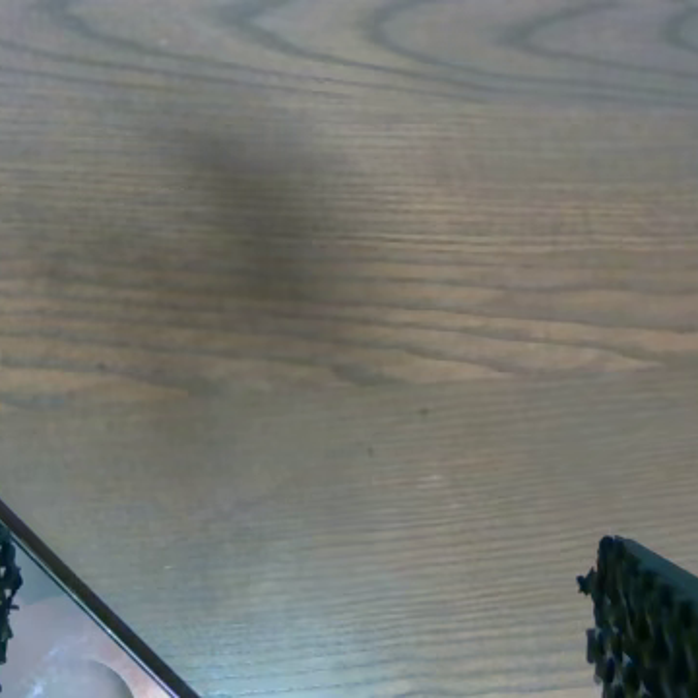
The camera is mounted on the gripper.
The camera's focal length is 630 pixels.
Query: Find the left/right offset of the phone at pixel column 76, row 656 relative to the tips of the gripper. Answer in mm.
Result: left by 105 mm
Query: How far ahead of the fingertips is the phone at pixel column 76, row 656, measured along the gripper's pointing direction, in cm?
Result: 11.6 cm
